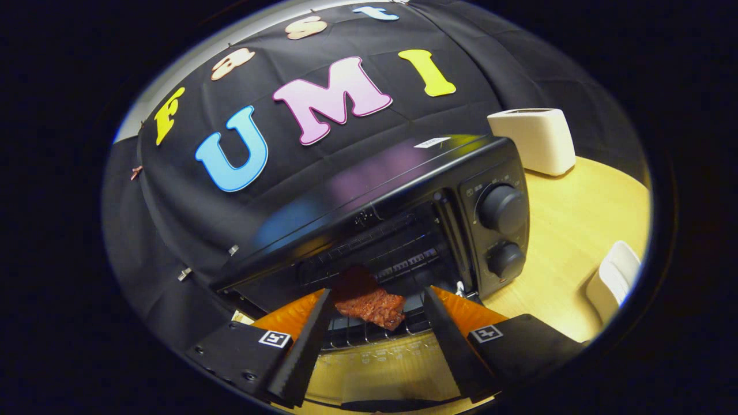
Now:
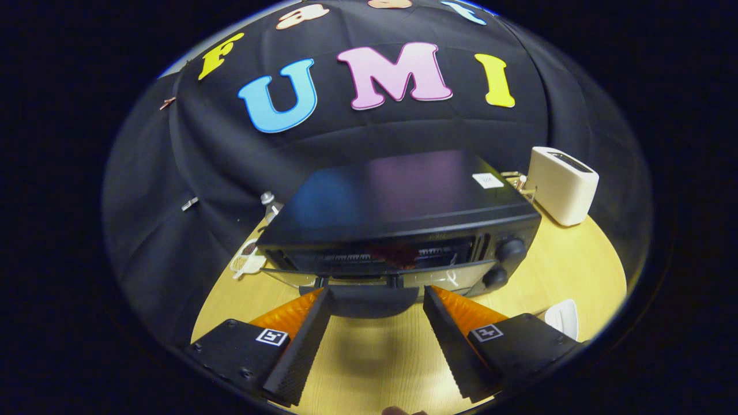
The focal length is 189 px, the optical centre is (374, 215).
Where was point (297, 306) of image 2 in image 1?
on the gripper
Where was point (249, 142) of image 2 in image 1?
[219, 205]
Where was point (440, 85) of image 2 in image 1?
[377, 94]
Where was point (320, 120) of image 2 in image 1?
[276, 166]
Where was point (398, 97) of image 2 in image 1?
[341, 119]
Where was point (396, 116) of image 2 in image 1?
[348, 140]
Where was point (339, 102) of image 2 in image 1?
[288, 143]
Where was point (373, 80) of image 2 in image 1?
[312, 110]
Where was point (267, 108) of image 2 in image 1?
[225, 166]
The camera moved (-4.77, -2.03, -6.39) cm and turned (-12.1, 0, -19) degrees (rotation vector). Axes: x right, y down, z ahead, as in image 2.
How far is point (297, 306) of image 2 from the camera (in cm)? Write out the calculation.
In image 1: it moves with the camera, so can't triangulate
Estimated depth ≈ 10.8 cm
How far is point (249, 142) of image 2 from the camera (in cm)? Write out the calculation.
In image 1: (219, 205)
Lens distortion: too large to triangulate
Estimated depth ≈ 58.3 cm
